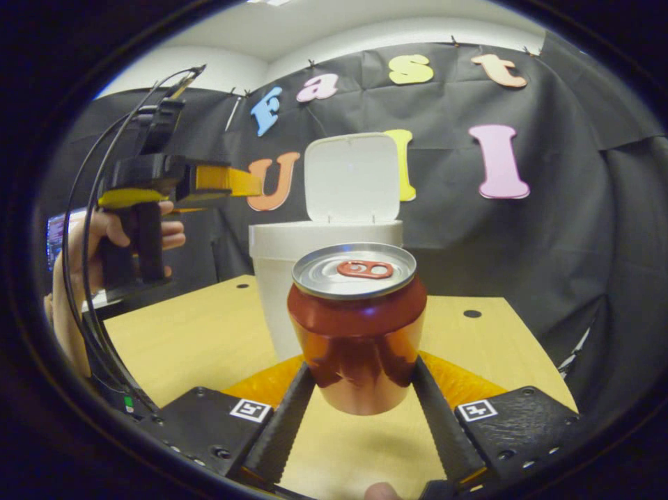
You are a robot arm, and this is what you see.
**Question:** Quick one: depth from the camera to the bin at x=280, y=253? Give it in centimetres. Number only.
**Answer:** 26.6

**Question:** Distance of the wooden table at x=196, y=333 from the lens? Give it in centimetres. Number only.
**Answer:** 46.8

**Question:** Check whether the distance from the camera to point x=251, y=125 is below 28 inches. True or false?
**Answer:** false

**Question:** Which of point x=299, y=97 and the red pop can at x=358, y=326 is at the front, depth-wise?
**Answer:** red pop can at x=358, y=326

